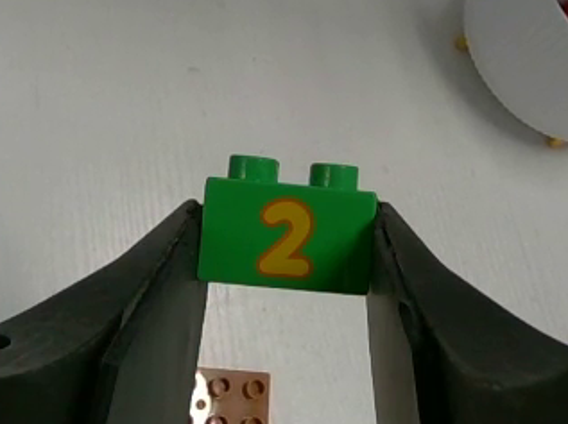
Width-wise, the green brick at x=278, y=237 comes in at 2 cm.
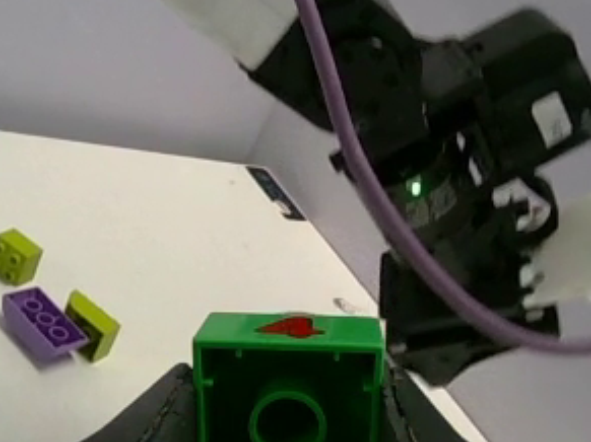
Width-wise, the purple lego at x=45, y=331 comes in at 4 cm.
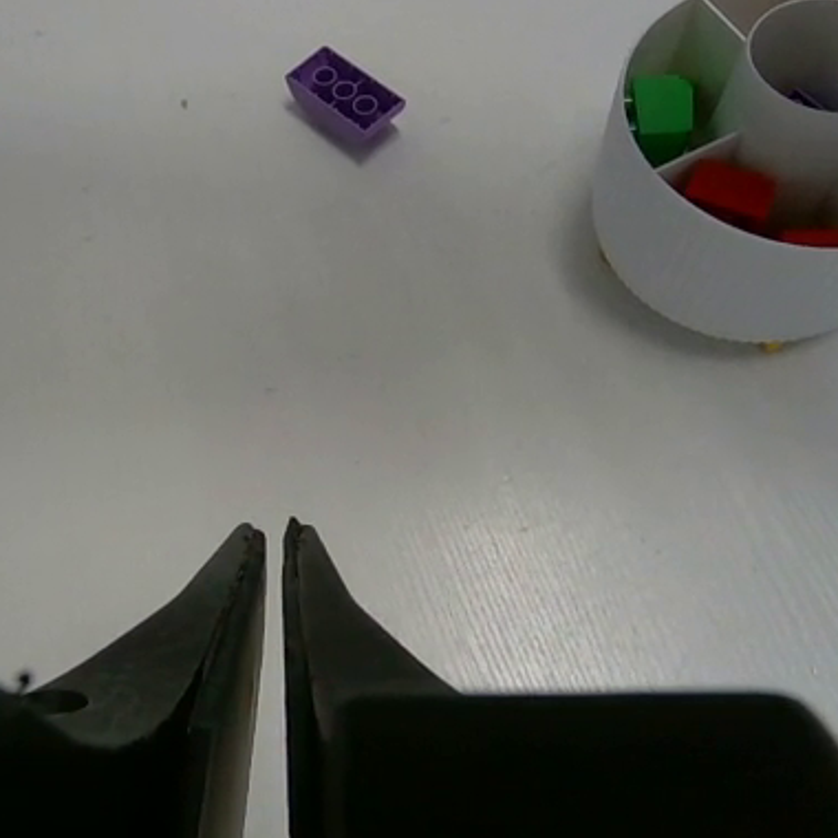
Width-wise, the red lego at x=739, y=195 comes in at 3 cm.
